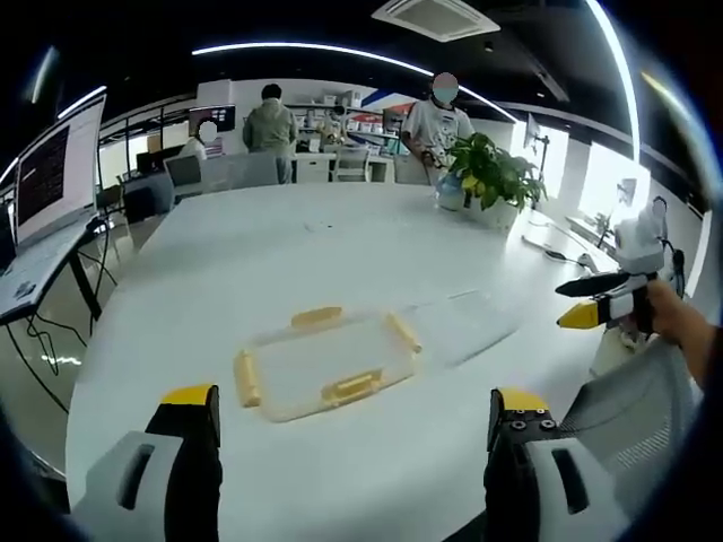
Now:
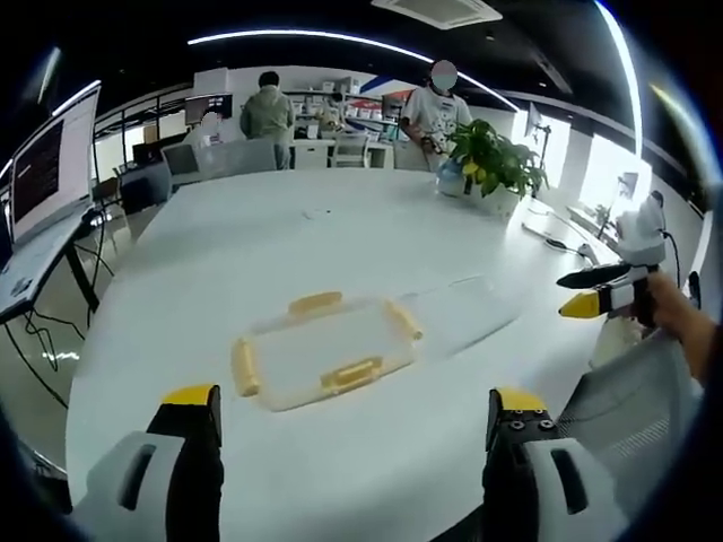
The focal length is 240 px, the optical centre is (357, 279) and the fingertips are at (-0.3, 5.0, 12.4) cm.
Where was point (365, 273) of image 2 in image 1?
[365, 287]
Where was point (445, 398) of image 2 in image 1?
[445, 409]
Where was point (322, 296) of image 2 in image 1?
[323, 310]
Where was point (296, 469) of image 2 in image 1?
[297, 477]
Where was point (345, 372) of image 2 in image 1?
[344, 385]
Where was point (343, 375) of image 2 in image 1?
[343, 388]
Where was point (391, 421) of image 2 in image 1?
[391, 432]
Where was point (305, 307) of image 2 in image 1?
[307, 321]
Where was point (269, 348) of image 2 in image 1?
[271, 360]
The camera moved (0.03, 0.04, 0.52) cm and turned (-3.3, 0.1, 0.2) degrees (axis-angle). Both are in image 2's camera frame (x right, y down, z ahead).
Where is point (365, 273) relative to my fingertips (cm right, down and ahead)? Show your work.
Match in image 1: (365, 287)
Lens distortion: small
Without the rotation = (365, 287) rotated by (3.3, -0.1, -0.2) degrees = (365, 273)
Parallax in x = 365 − 365 = 0 px, too small to triangulate
Estimated depth ≈ 37.3 cm
Right of the camera = (x − centre x) × depth / focal length = (365 − 357) × 37.3 / 240 = 1.2 cm
Down from the camera = (y − centre y) × depth / focal length = (273 − 279) × 37.3 / 240 = -0.9 cm
From the fingertips = (right, down, depth) − fingertips = (1.2, -0.9, 37.3) − (-0.3, 5.0, 12.4) = (1.5, -5.9, 24.9) cm
Would closing now pinch that exact spot? no
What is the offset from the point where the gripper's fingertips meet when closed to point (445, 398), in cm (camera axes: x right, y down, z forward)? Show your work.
Match in image 1: (445, 409)
Lens distortion: too large to triangulate
Estimated depth ≈ 21.0 cm
Right of the camera ≈ 8.9 cm
Down from the camera ≈ 12.1 cm
From the fingertips = (right, down, depth) − fingertips = (8.9, 12.1, 21.0) − (-0.3, 5.0, 12.4) = (9.2, 7.1, 8.6) cm
Would closing now pinch that exact spot? no
